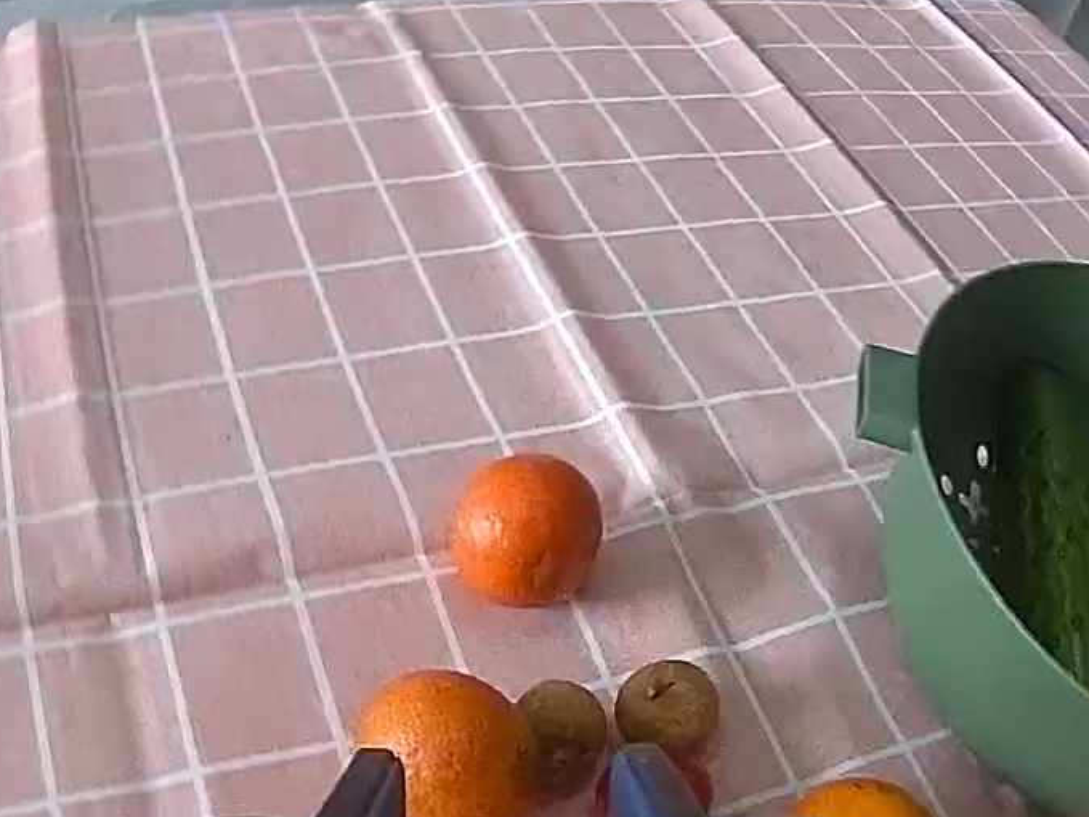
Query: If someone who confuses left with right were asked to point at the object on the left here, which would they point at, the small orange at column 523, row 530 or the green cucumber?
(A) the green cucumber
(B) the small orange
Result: A
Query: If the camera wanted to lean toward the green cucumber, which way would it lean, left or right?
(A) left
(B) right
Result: B
